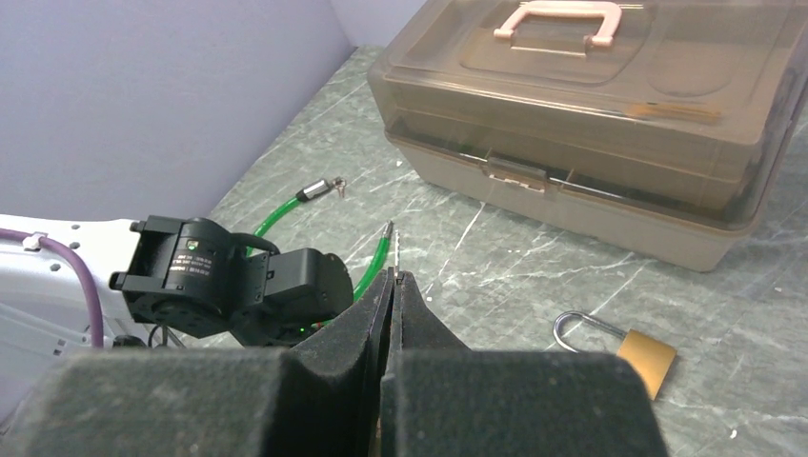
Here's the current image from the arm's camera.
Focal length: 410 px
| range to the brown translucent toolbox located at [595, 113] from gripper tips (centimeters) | 28.6 |
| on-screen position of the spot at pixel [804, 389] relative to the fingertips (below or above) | below |
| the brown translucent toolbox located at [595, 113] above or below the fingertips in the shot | above |
